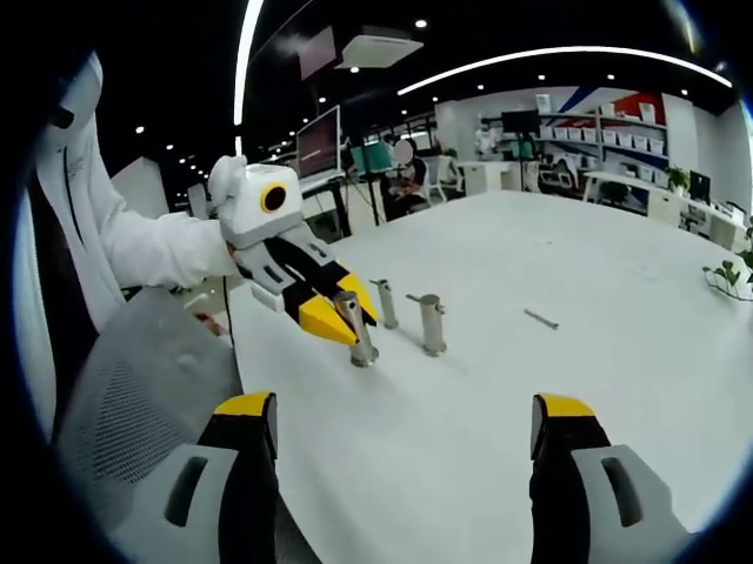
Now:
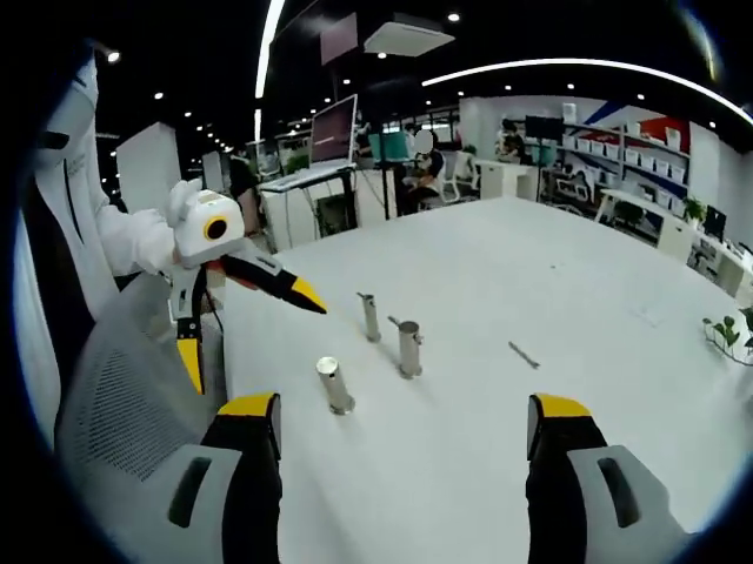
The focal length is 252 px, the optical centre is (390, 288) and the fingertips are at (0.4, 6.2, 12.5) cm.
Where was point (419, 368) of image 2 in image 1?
[443, 344]
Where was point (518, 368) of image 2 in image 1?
[537, 331]
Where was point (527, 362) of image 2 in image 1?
[545, 324]
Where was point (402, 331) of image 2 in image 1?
[423, 305]
